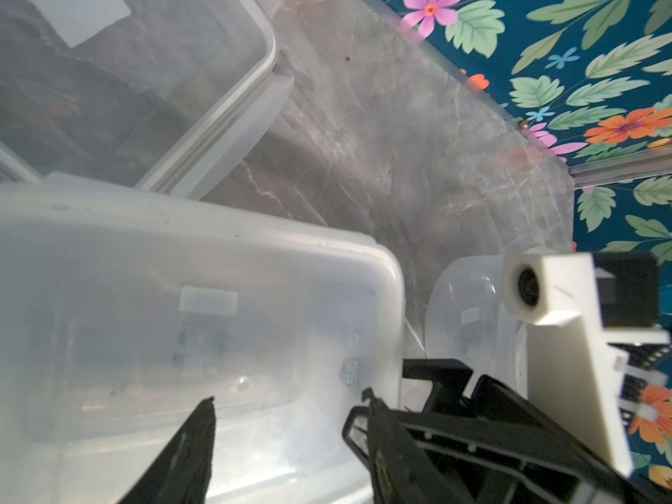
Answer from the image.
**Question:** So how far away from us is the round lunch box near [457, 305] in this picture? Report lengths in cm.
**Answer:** 32.7 cm

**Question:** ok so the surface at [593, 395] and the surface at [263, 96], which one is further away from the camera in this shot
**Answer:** The surface at [263, 96]

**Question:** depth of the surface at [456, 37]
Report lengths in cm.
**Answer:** 33.3 cm

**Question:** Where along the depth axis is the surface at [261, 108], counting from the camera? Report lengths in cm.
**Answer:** 19.1 cm

